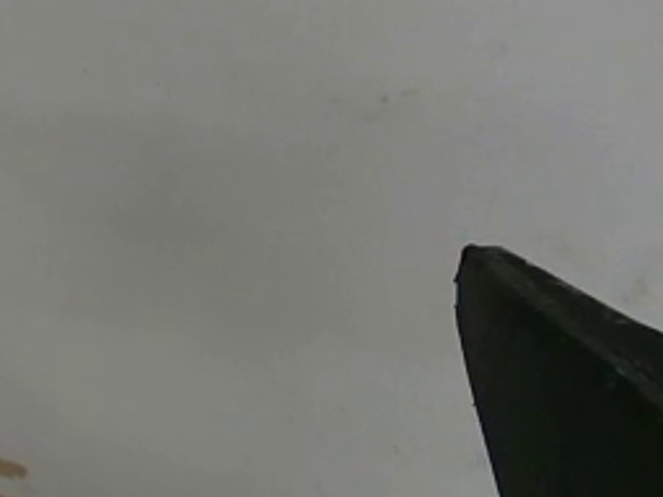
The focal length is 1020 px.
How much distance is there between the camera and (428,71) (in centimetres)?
32.1

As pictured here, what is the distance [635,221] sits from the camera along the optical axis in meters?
0.319

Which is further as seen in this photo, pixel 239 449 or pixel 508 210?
pixel 239 449

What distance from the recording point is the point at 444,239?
338 mm

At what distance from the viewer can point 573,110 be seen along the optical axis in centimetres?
31.3

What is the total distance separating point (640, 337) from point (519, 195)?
22.0 cm

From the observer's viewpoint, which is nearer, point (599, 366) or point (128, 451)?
point (599, 366)

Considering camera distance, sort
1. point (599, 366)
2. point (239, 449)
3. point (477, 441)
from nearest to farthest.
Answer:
point (599, 366)
point (477, 441)
point (239, 449)

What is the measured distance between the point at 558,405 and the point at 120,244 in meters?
0.281

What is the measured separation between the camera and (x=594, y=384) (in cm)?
10.6

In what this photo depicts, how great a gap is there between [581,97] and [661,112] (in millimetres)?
22

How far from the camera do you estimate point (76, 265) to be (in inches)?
15.18

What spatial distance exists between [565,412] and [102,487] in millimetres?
335

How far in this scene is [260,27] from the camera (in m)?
0.333

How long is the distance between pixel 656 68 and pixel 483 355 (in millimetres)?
186

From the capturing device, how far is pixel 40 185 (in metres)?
0.379

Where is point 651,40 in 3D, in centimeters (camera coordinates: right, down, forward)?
(9.1, -6.0, 30.0)

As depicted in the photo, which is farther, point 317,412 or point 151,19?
point 317,412

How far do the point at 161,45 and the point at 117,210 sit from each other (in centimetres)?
6.6

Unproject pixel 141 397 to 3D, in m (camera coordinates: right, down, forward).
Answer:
(-0.075, 0.058, 0.396)

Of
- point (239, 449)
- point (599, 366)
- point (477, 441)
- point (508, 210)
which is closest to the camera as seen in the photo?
point (599, 366)

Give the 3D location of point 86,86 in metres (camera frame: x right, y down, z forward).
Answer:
(-0.089, -0.059, 0.359)

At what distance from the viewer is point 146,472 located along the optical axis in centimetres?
40.7
